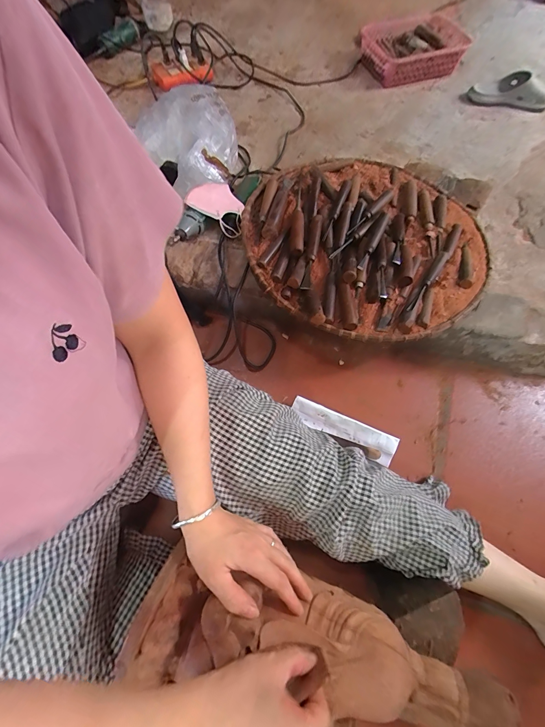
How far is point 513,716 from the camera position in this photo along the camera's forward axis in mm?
318

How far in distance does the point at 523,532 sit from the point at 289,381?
497 millimetres

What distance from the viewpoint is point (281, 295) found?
1.950 ft

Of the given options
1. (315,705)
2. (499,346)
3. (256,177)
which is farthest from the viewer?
(256,177)

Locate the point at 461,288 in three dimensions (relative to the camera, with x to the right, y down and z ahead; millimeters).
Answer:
(373, -148, 623)

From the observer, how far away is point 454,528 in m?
0.46

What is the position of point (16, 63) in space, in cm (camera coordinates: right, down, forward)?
(-10.7, -12.5, 13.2)

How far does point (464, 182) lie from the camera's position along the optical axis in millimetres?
803

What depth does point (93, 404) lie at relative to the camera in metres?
0.23

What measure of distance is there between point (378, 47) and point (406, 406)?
103.0 centimetres

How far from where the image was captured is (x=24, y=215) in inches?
5.85

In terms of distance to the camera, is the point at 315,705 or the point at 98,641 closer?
the point at 315,705

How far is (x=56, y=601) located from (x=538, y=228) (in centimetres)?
126.2

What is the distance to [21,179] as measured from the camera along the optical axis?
14.1cm

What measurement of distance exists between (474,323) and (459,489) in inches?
12.20

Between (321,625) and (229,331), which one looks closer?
(321,625)

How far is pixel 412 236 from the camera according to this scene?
70.2 centimetres

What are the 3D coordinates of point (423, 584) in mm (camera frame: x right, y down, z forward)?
(207, 304, 435)

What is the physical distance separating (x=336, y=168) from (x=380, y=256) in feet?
0.98

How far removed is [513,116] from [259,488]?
57.94 inches

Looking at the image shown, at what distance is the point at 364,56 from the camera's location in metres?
0.97

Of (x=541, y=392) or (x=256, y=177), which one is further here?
(x=256, y=177)

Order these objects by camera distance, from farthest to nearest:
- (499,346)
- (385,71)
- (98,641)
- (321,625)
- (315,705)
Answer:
(385,71) → (499,346) → (98,641) → (321,625) → (315,705)
